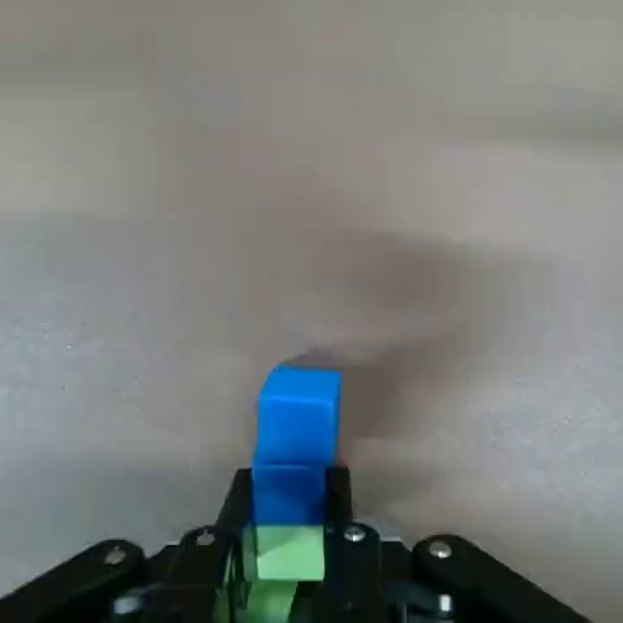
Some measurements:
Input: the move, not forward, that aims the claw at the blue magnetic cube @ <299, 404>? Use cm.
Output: 0.2 centimeters to the right; 3.5 centimeters up
